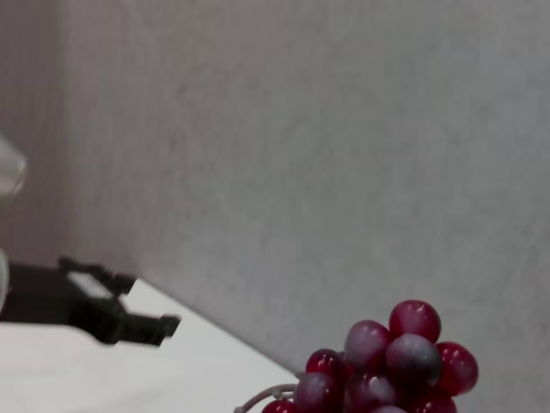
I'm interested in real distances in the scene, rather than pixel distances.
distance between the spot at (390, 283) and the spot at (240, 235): 25.2 centimetres
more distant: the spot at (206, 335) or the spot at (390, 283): the spot at (206, 335)
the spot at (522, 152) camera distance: 53.5 centimetres
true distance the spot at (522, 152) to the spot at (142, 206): 62.9 centimetres
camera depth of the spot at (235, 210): 78.7 centimetres
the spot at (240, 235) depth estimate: 78.0 centimetres
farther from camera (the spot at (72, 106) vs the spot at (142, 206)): the spot at (72, 106)
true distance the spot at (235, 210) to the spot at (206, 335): 18.6 centimetres
